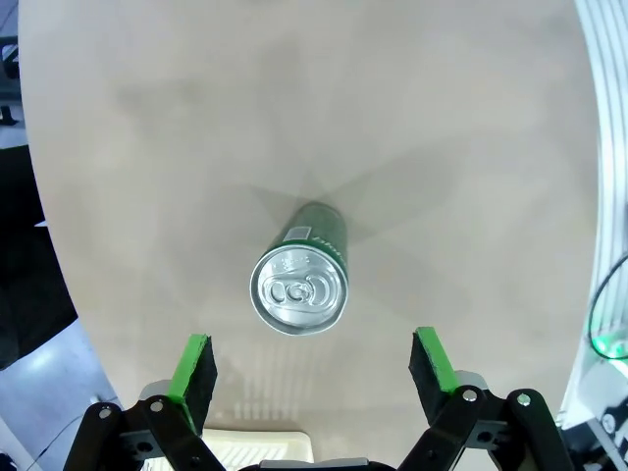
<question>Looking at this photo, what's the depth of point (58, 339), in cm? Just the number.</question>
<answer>147.0</answer>
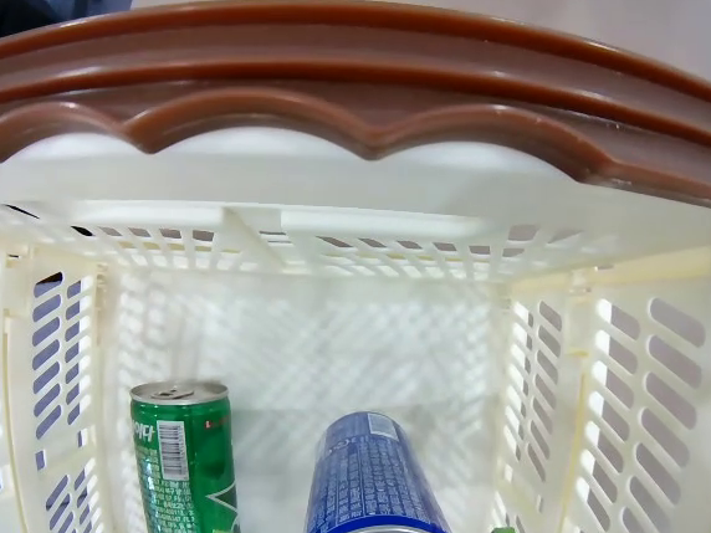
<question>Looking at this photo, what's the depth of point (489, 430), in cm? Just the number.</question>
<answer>25.0</answer>
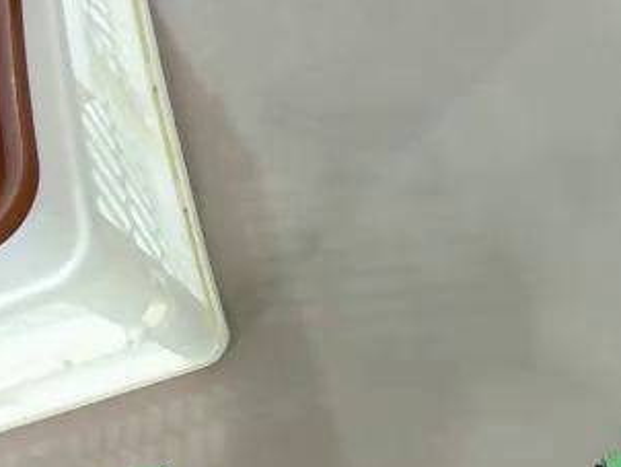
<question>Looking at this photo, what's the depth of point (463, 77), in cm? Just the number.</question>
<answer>38.1</answer>
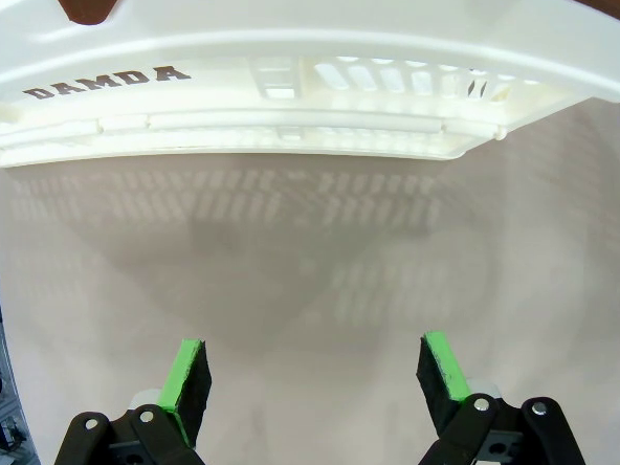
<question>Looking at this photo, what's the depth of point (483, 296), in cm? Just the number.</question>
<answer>24.7</answer>
